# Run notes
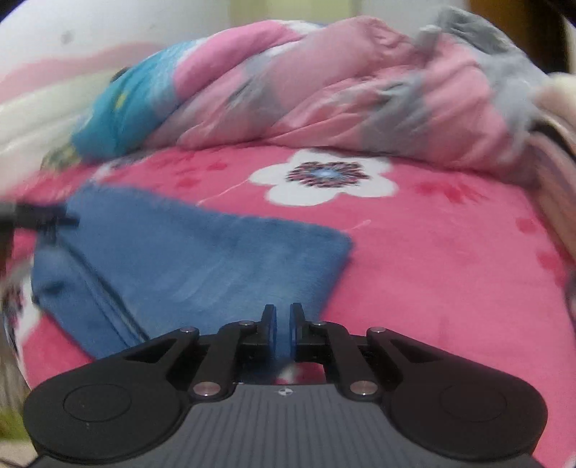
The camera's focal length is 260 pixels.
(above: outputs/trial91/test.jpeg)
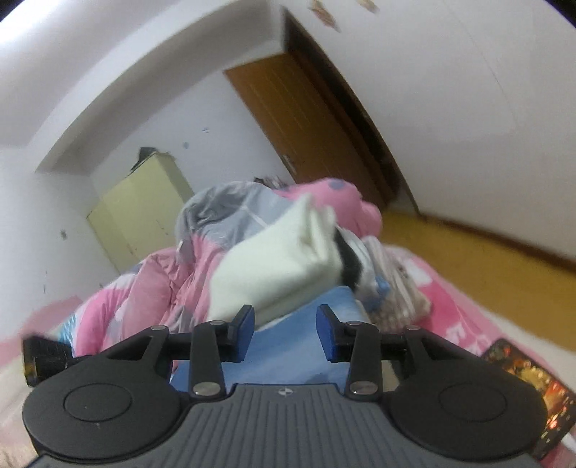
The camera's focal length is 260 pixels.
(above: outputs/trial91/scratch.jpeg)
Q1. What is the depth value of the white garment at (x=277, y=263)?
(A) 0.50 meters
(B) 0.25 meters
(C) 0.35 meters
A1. (C)

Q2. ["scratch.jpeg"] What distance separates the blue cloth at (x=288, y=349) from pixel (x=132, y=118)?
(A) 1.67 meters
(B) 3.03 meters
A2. (B)

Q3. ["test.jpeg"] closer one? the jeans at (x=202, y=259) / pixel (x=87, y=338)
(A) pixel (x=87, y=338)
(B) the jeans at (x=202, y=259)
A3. (A)

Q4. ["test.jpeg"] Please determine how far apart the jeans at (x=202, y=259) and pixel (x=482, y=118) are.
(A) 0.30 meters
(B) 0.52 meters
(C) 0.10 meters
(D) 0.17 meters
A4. (B)

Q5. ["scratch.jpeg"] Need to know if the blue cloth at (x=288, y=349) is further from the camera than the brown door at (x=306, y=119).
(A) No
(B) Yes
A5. (A)

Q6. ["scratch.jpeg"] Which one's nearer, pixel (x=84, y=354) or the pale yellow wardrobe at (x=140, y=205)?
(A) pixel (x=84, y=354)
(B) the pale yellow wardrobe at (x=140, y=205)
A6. (A)

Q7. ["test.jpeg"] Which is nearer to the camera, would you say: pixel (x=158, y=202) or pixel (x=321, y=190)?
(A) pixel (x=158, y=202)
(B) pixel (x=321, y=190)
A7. (A)

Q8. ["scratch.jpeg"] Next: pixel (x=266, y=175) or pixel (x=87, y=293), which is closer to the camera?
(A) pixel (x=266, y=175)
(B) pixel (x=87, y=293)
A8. (B)

